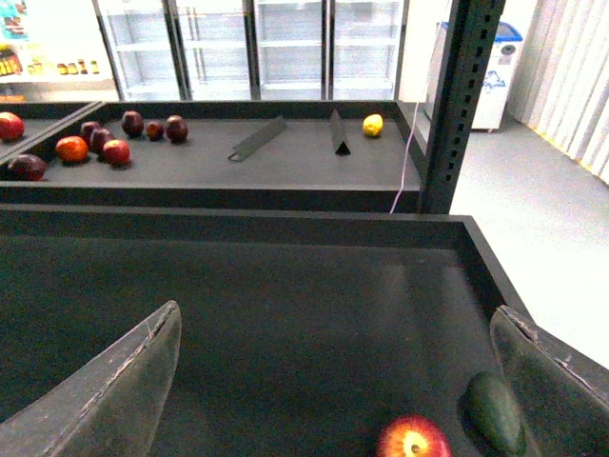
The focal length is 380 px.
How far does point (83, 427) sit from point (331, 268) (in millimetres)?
687

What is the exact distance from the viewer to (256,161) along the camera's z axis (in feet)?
3.82

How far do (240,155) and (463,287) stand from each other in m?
0.78

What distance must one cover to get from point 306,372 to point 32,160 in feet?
3.18

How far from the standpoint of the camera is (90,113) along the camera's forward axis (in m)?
1.41

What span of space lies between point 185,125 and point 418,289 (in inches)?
39.03

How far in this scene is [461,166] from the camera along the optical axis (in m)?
0.72

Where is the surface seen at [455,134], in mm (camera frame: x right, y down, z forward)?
(273, -178, 683)

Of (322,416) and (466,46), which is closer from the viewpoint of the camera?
(322,416)

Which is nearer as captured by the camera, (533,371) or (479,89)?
(533,371)

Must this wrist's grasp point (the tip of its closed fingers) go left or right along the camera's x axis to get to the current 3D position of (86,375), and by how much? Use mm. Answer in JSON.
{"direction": "left", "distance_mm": 50}

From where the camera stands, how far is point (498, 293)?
595mm

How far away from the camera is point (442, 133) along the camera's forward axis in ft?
2.31

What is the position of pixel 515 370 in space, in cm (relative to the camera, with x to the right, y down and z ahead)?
(5.1, 3.3, 9.1)

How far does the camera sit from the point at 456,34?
61.1 centimetres

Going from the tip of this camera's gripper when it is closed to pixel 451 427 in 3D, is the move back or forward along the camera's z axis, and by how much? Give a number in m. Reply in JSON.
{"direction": "forward", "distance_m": 0.372}

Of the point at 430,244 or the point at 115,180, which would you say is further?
the point at 115,180

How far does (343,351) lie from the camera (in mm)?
576

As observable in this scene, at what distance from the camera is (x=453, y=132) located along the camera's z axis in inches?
26.80

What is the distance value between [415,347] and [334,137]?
0.87m

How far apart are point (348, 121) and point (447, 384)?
1143mm

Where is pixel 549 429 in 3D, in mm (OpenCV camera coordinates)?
(52, 42, 80)

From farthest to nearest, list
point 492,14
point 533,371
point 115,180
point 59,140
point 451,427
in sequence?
point 59,140
point 115,180
point 492,14
point 451,427
point 533,371

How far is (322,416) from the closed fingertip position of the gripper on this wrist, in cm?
44.6

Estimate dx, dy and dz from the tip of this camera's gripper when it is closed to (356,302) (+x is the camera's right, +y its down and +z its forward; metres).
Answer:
(0.082, 0.099, 0.563)

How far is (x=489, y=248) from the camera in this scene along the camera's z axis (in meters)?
0.68

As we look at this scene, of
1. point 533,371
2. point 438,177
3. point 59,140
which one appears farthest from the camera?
point 59,140
